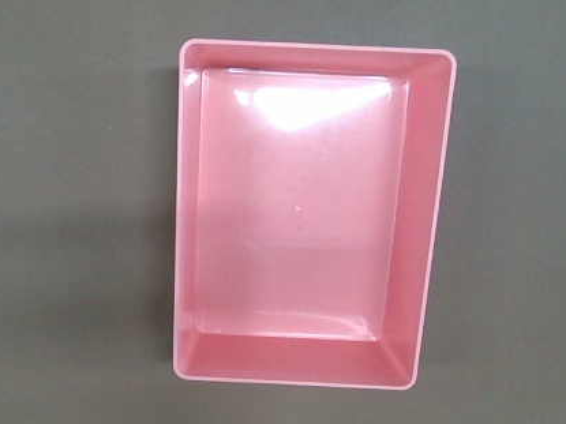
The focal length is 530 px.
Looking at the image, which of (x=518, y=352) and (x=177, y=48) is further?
(x=518, y=352)

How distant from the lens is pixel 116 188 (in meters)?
0.57

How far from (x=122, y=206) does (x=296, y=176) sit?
7.71 inches

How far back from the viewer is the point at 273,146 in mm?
579

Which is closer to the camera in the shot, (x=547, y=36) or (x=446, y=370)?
(x=547, y=36)

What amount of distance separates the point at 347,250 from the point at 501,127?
0.685 ft

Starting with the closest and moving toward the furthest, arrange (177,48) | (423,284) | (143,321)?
(423,284) < (177,48) < (143,321)

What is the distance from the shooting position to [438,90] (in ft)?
1.67

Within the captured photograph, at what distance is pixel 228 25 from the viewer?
1.832 ft

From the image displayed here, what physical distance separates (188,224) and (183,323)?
103mm

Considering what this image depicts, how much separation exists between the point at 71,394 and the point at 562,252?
59.4 cm

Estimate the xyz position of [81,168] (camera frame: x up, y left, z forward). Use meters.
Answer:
(0.048, 0.222, 0.567)

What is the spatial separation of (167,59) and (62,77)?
4.49 inches

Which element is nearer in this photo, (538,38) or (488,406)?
(538,38)

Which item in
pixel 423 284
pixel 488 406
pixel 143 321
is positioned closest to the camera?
pixel 423 284

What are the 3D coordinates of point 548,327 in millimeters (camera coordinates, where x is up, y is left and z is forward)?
(-136, -307, 631)

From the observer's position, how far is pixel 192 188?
553mm

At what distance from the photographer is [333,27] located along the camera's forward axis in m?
0.57

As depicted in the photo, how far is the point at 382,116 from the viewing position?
58.2cm

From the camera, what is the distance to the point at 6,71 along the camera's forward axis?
0.55 metres

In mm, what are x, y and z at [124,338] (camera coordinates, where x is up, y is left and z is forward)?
(-149, 186, 598)

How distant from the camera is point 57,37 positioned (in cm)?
54.7

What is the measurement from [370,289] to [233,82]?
0.905 feet
